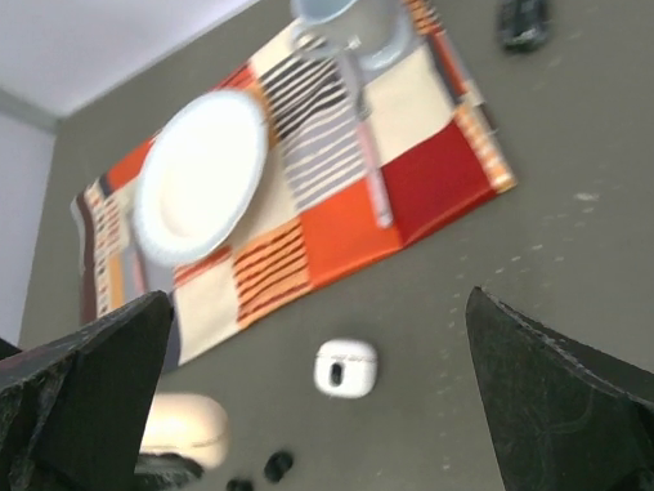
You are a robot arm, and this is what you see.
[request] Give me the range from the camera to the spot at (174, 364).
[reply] The spot at (174, 364) sits about 548 millimetres away.
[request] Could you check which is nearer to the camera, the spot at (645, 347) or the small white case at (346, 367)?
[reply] That's the spot at (645, 347).
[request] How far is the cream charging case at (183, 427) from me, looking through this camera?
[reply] That's 236 millimetres.
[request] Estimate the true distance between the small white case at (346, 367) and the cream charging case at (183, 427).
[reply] About 190 millimetres, straight-line.
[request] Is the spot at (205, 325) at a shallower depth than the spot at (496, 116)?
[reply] No
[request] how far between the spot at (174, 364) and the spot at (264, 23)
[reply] Roughly 430 millimetres in a straight line.
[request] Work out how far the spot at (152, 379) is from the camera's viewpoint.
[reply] 135 millimetres.
